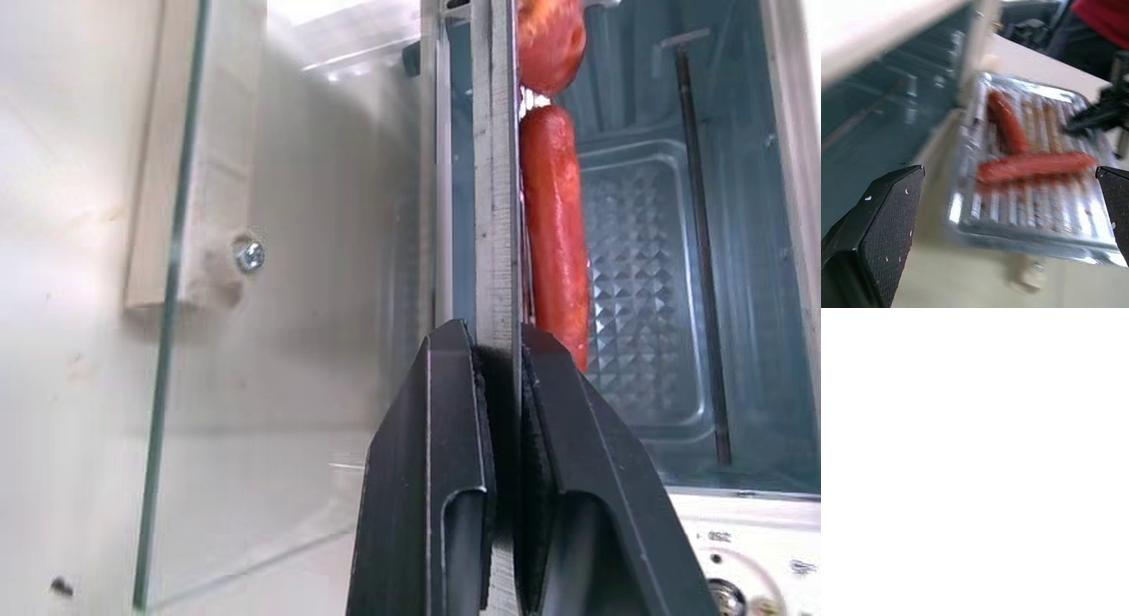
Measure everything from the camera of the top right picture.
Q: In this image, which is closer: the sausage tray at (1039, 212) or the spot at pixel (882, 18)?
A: The spot at pixel (882, 18), it seems.
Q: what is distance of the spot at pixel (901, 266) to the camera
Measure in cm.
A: That's 7.7 cm.
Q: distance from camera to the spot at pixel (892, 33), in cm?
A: It's about 11.3 cm away.
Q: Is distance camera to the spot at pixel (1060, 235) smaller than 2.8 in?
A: no
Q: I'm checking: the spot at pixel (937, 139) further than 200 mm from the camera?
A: yes
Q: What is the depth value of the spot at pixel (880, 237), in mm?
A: 66 mm.
